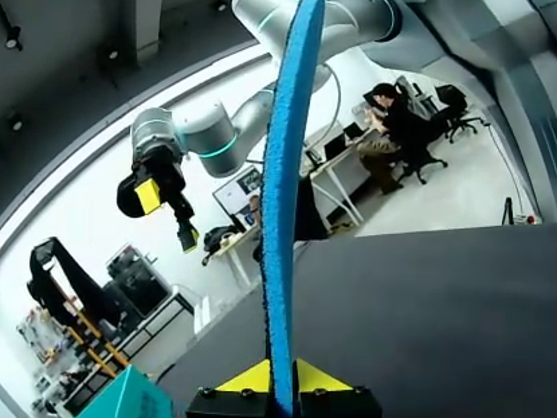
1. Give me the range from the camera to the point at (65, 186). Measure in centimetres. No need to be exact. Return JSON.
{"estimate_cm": 259}
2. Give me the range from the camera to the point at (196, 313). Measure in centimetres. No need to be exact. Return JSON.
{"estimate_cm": 256}
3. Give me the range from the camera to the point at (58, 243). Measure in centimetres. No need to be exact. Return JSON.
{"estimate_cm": 181}
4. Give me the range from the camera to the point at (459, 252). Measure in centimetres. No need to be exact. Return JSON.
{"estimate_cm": 39}
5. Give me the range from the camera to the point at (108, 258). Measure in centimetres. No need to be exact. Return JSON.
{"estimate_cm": 263}
